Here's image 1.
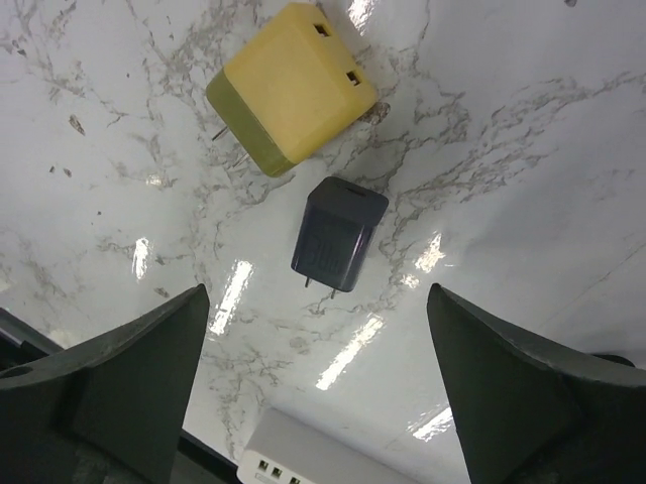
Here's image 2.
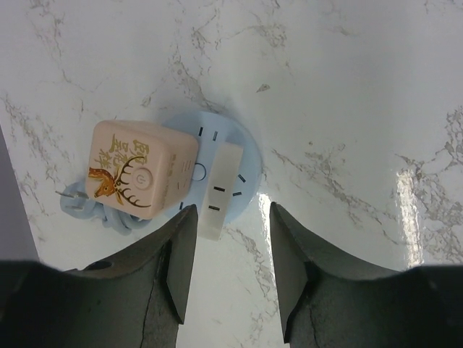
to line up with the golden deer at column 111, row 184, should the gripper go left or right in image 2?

Left.

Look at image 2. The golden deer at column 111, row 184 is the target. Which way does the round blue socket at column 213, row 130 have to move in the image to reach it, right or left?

Left.

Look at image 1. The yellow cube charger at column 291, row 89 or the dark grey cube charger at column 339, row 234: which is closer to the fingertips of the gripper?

The dark grey cube charger.

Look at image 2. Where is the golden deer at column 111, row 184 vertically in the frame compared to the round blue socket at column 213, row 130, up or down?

Down.

